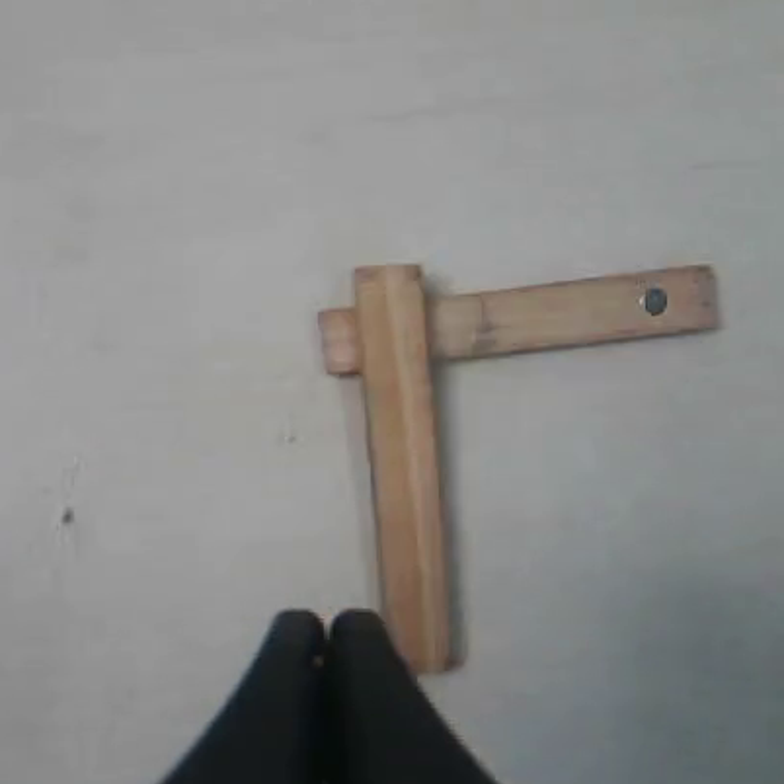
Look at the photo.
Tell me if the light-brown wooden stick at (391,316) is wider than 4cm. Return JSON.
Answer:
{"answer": false}
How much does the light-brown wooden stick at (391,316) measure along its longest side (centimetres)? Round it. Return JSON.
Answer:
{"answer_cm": 11}
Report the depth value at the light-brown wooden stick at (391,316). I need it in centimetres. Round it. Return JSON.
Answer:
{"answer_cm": 25}
